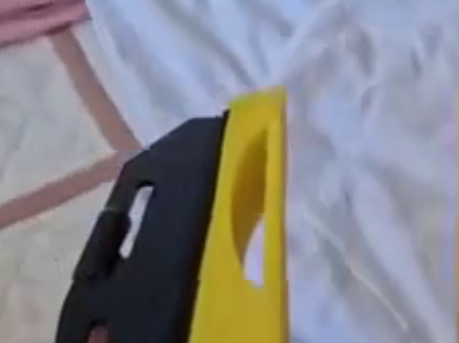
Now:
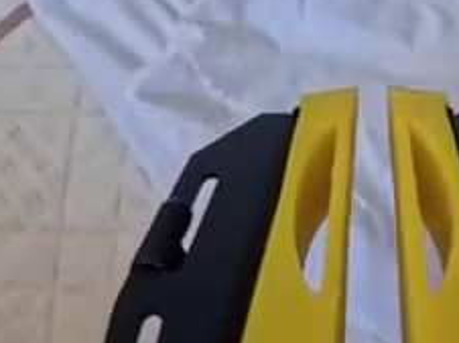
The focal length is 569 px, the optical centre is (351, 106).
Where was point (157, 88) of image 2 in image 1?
hidden
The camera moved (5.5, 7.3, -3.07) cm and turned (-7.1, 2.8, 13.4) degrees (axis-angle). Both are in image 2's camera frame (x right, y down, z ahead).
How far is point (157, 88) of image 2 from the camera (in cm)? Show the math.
Match in image 1: hidden, so can't triangulate
Depth ≈ 25.2 cm
